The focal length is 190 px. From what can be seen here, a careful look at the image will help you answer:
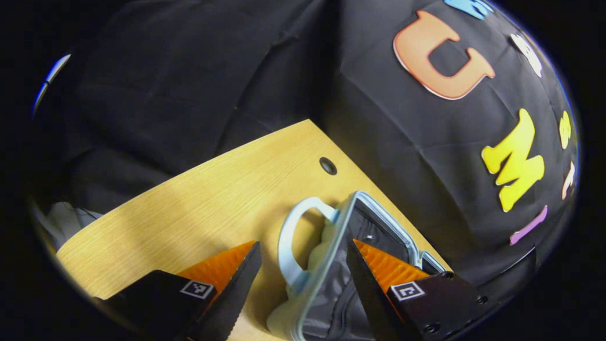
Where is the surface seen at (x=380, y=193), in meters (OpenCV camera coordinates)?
(0.239, 0.081, 0.525)

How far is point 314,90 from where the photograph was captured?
1.553 feet

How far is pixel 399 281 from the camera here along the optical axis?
7.4 cm

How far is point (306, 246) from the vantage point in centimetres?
23.6

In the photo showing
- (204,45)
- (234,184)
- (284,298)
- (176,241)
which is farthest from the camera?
(204,45)

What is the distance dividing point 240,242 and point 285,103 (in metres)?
0.465

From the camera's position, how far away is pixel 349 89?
43.3 cm

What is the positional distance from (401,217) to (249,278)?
0.558 meters

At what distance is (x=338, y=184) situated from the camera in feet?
1.308

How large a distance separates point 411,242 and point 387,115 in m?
0.355

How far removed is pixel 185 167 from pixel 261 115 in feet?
1.236

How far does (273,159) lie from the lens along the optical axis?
1.015 ft

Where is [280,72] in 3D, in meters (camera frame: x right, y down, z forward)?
(-0.068, -0.314, 0.453)

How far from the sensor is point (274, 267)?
0.183 m

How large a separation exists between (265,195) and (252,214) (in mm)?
41

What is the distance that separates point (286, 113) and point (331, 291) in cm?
52.3

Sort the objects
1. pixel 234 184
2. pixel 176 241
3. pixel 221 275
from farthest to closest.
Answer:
pixel 234 184
pixel 176 241
pixel 221 275

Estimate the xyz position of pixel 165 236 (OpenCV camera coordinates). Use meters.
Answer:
(-0.131, 0.072, 0.129)

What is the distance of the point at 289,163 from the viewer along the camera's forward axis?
0.333m

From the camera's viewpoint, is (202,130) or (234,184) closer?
(234,184)

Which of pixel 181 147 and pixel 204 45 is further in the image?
pixel 181 147

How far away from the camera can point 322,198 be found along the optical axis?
1.087 feet

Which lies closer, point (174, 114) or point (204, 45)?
point (204, 45)
